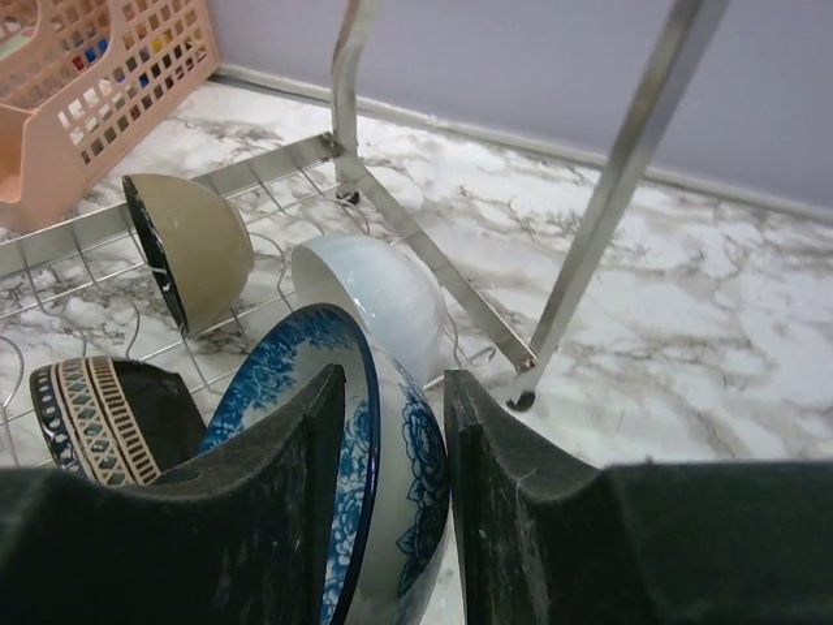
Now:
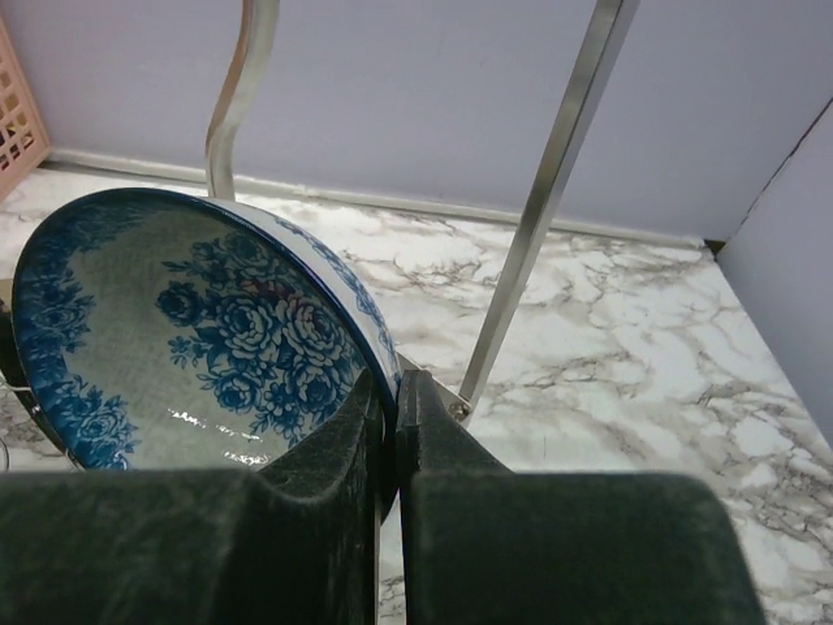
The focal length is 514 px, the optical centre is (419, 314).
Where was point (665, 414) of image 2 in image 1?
[776, 417]
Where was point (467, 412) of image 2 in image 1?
[535, 365]
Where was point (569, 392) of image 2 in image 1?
[665, 370]
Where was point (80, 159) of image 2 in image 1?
[242, 74]
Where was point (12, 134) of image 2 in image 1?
[188, 48]
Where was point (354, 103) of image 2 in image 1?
[496, 32]
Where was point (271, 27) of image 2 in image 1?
out of view
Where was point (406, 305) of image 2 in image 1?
[510, 250]
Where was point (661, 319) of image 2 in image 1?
[807, 312]
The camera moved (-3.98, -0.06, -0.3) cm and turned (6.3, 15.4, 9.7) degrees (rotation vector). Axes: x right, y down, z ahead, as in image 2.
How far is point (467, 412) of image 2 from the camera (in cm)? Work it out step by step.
Same point in image 1: (535, 365)
Lens distortion: small
With the camera's turn undone = (535, 365) rotated by (-6.3, -15.4, -9.7) degrees = (408, 412)
Disparity in x = 408 - 467 = -59 px
Pixels from centre = 408 - 419 = -11 px
Depth = (focal length * move right - pixels from centre * move ahead) / disparity = (514 * (-3.98) - (-11) * (-0.3)) / (-59) = (-2045.72 - 3.3) / (-59) = -2049.02 / (-59) = 34.7 cm
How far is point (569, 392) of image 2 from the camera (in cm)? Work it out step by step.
Same point in image 1: (665, 370)
Lens distortion: small
With the camera's turn undone = (665, 370) rotated by (-6.3, -15.4, -9.7) degrees = (524, 392)
Disparity in x = 524 - 569 = -45 px
Pixels from centre = 524 - 419 = 105 px
Depth = (focal length * move right - pixels from centre * move ahead) / disparity = (514 * (-3.98) - 105 * (-0.3)) / (-45) = (-2045.72 - (-31.5)) / (-45) = -2014.22 / (-45) = 44.8 cm
